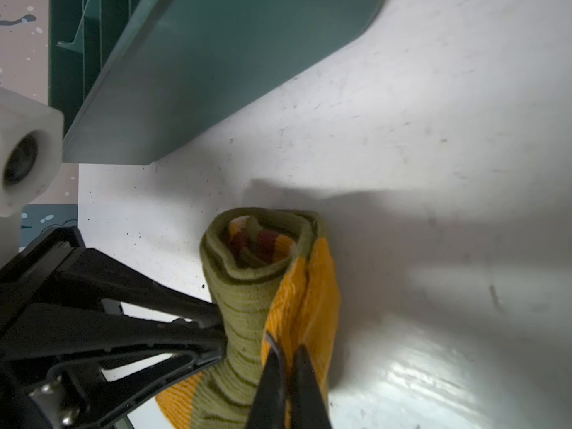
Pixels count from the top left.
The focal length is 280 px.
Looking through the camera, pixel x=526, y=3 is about 8 cm away.
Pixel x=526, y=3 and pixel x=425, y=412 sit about 13 cm from each other.
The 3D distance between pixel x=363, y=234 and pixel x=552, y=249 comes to 6 cm.
